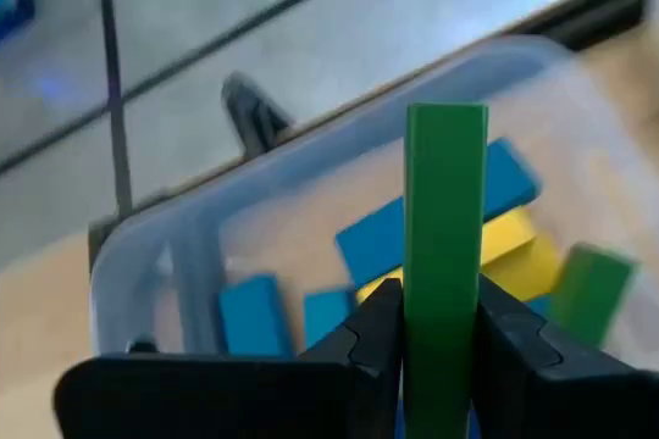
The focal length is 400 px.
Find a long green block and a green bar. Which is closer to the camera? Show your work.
Long green block: at (598, 270), depth ≈ 13.0 cm
Green bar: at (446, 127), depth ≈ 7.1 cm
Comparison: 7.1 < 13.0
Closer: green bar
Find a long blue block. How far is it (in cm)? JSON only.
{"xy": [370, 243], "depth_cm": 18.2}
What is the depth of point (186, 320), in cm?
20.4
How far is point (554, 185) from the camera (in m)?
0.195
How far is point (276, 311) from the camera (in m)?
0.204
